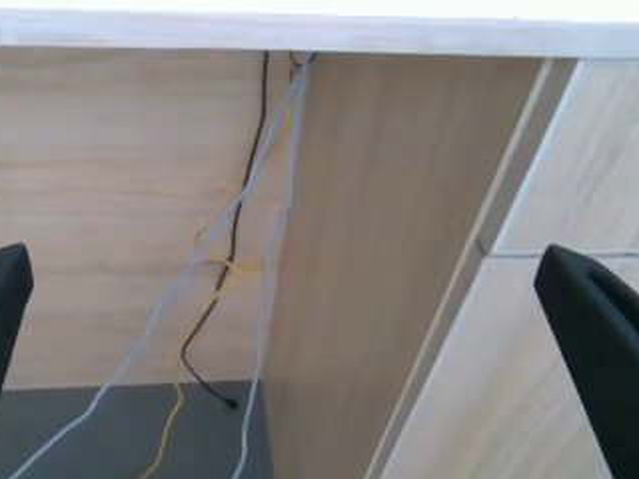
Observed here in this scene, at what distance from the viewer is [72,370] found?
1.182 m

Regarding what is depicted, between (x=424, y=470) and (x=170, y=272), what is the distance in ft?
1.865

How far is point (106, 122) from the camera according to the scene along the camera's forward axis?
33.57 inches

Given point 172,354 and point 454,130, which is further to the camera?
point 172,354

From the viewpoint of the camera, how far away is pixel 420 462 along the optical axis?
0.616 metres

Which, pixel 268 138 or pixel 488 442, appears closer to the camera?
pixel 488 442

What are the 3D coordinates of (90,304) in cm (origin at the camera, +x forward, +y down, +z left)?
(107.2, 10.9, 38.6)

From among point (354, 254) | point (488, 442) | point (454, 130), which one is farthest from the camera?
point (354, 254)

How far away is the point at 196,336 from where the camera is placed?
3.827 feet

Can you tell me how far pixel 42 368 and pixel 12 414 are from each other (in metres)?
0.098

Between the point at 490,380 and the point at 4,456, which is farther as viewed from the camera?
the point at 4,456

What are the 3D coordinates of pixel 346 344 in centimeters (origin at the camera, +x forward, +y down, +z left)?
(70.6, 11.3, -2.6)

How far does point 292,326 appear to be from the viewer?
96.9 centimetres

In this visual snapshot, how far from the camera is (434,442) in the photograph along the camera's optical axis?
0.593 meters

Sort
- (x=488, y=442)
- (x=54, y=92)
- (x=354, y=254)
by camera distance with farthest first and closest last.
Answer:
(x=54, y=92), (x=354, y=254), (x=488, y=442)

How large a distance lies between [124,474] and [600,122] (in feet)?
3.208

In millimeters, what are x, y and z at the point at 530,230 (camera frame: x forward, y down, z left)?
(454, -4, -134)

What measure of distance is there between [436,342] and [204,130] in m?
0.500

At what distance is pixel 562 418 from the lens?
59.9cm

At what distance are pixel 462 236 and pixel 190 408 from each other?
87.5 cm

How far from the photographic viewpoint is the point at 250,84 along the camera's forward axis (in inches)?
33.57

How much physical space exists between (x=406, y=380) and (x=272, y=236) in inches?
20.25

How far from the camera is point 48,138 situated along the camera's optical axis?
33.61 inches
